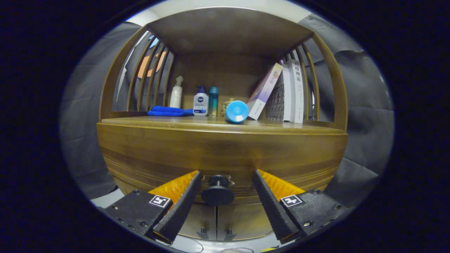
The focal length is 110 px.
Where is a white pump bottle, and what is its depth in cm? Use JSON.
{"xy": [176, 92], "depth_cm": 41.0}
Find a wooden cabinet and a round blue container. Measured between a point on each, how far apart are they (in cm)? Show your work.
Wooden cabinet: pixel (222, 155), depth: about 13.5 cm
Round blue container: pixel (236, 111), depth: about 15.4 cm
Offset in the image plane: about 6.7 cm
Depth offset = 15.4 - 13.5 = 1.9 cm
Distance = sqrt(offset in the image plane^2 + depth offset^2) = sqrt(6.7^2 + 1.9^2) = 7.0 cm
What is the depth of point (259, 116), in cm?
48.8
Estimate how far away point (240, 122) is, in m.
0.158
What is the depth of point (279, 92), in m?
0.351
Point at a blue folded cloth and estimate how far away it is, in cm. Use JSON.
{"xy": [168, 111], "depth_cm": 32.7}
